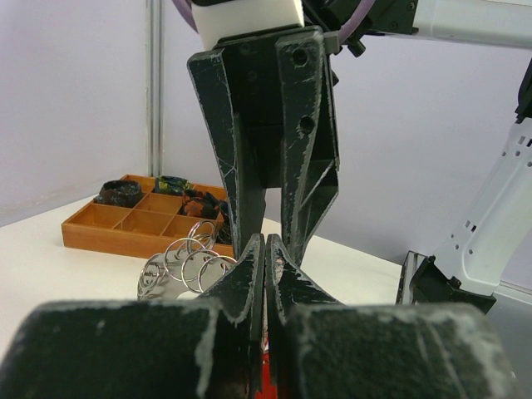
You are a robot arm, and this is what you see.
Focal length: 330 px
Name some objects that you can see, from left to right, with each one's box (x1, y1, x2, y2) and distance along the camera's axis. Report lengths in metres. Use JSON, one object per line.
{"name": "wooden compartment tray", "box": [62, 175, 234, 259], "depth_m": 0.644}
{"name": "dark crumpled cloth", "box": [94, 180, 143, 208], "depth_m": 0.638}
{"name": "dark crumpled cloth", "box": [154, 175, 193, 196], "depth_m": 0.709}
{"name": "dark crumpled cloth", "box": [179, 190, 219, 219], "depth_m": 0.644}

